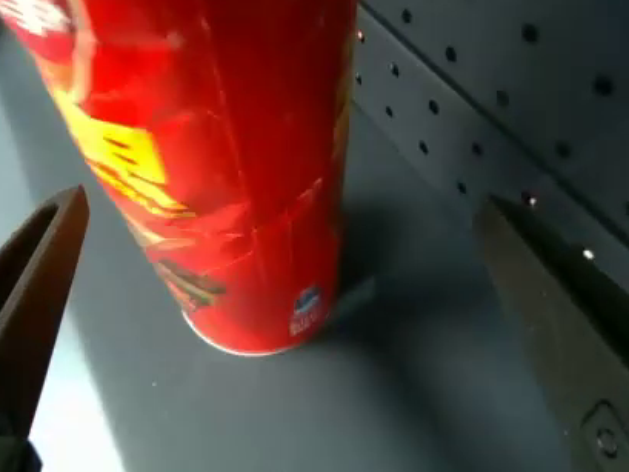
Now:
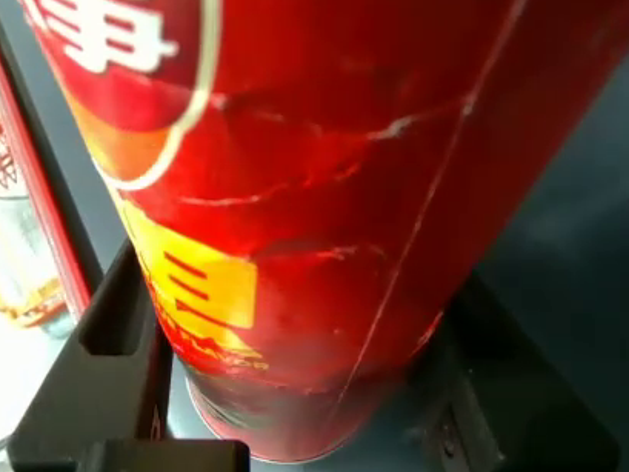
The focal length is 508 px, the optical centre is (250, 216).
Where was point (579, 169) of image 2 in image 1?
hidden
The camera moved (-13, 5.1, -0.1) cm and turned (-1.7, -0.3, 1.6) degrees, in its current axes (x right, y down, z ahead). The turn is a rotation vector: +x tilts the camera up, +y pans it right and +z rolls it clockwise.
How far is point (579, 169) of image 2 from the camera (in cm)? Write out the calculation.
Match in image 1: hidden, so can't triangulate
Depth ≈ 22.3 cm
